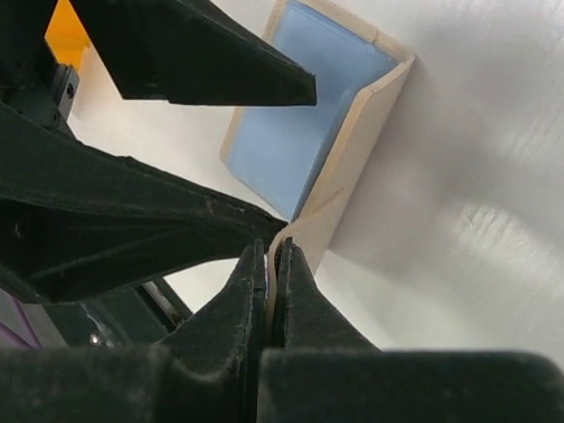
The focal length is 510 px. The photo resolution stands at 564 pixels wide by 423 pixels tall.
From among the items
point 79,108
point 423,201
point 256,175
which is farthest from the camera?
point 79,108

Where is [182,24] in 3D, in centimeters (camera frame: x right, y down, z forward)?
(-3.2, -6.1, 16.4)

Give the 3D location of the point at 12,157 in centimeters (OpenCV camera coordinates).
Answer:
(-5.6, -1.1, 10.7)

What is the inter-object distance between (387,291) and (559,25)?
0.13 m

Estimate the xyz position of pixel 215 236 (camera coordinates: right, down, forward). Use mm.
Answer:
(-20, 8, 158)

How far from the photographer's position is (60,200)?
0.379ft

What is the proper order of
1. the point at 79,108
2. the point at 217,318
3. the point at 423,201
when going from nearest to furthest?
the point at 217,318 → the point at 423,201 → the point at 79,108

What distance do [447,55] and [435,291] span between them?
0.322 feet

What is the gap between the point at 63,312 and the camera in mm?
472

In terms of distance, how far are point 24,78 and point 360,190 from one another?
0.472ft

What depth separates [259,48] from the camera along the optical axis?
17.5cm

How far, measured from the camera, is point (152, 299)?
0.37 m

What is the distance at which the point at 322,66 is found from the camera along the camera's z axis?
22.7cm

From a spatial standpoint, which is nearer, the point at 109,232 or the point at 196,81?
the point at 109,232

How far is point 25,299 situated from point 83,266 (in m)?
0.02

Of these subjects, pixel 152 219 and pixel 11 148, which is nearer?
pixel 11 148

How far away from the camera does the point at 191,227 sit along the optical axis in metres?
0.15

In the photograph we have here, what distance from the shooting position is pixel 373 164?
227 millimetres

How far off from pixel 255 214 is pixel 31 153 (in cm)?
6.6

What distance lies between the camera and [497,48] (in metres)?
0.18

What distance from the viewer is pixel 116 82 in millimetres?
191

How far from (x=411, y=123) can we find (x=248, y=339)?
152mm
